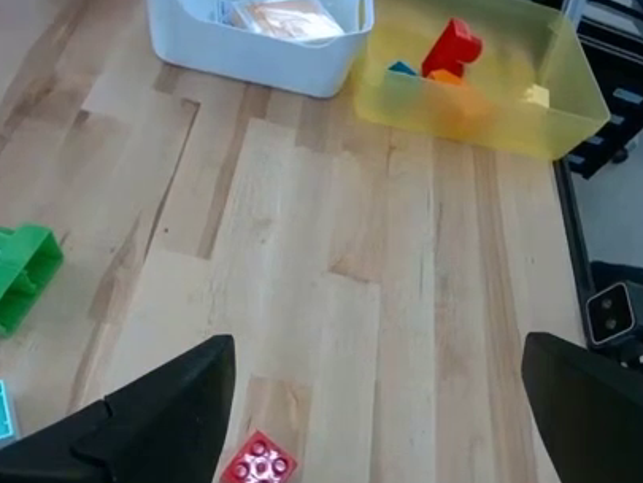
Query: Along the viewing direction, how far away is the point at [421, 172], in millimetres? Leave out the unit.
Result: 486
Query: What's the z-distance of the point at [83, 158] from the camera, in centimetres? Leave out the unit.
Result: 39.9
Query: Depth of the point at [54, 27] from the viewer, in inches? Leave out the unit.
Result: 18.3
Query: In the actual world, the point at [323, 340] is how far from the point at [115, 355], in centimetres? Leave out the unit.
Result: 13.8
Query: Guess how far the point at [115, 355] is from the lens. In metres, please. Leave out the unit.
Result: 0.325
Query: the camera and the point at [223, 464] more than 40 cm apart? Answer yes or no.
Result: No
